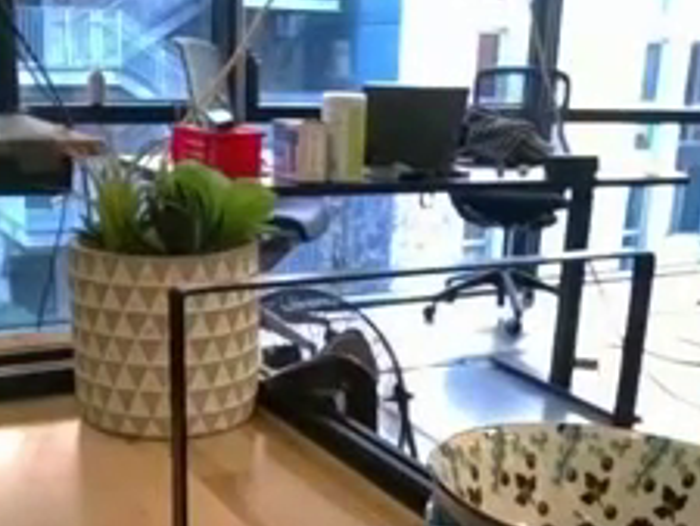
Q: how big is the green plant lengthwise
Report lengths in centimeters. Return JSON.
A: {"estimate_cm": 12.1}
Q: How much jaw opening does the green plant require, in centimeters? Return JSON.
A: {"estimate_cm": 6.2}
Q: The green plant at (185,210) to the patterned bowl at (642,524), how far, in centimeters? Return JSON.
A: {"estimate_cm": 41.3}
